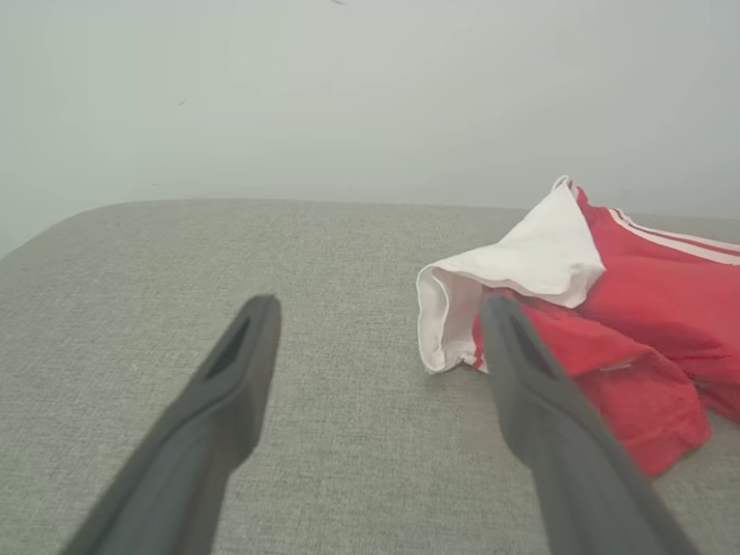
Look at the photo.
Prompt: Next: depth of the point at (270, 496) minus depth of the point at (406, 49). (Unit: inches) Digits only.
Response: -14.4

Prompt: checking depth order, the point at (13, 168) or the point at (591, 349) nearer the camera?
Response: point at (591, 349)

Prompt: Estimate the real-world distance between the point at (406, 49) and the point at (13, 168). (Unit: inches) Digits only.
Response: 22.9

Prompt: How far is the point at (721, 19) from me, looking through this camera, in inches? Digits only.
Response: 20.5

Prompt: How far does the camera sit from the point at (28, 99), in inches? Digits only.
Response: 26.7

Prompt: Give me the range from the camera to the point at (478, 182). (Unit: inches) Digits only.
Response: 25.9

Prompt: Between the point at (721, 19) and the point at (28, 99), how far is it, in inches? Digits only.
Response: 33.7

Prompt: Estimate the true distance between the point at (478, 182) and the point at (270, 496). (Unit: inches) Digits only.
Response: 20.7

